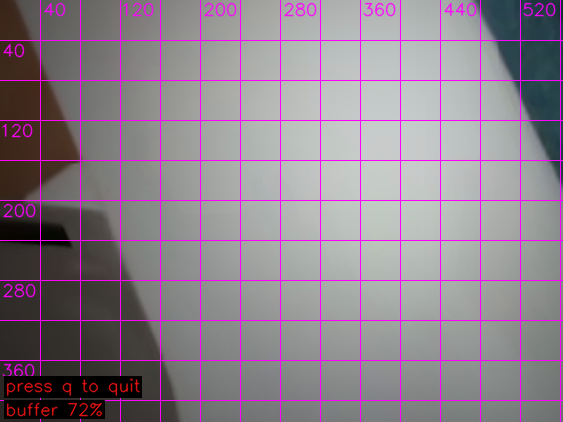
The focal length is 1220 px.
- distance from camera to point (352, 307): 9.3 inches
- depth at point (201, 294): 10.0 inches
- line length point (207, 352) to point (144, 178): 1.6 inches
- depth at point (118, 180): 10.5 inches
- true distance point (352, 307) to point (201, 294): 1.4 inches
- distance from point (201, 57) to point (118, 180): 1.3 inches
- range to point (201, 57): 10.2 inches
